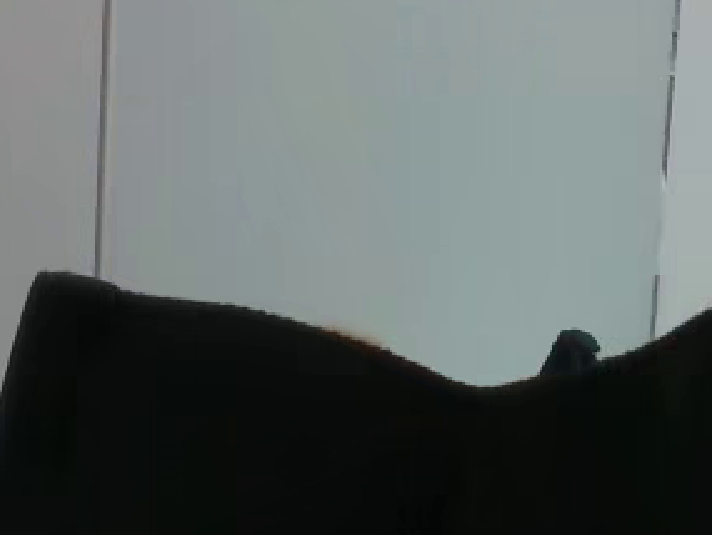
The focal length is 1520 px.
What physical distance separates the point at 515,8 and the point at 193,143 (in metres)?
0.224

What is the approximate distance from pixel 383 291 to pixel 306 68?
0.344 ft

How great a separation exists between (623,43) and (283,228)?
28.4cm

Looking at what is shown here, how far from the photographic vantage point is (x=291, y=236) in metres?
0.602

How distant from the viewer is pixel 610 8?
2.596 feet

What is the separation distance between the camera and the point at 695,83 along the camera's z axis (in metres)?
0.831

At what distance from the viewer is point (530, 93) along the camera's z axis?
0.737 meters

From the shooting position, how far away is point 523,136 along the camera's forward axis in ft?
2.405

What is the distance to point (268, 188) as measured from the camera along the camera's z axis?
59.1 cm

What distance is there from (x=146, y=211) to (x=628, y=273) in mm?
361

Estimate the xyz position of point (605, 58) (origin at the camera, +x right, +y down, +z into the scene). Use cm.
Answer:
(12.8, -10.7, 79.2)

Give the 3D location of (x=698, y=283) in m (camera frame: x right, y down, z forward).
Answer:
(0.185, 0.009, 0.824)

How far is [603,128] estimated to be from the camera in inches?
31.24

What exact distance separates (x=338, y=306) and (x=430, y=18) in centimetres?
13.6

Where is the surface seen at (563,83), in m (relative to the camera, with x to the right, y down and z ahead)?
(0.102, -0.090, 0.759)

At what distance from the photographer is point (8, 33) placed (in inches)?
19.21

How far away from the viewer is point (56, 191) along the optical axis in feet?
1.656
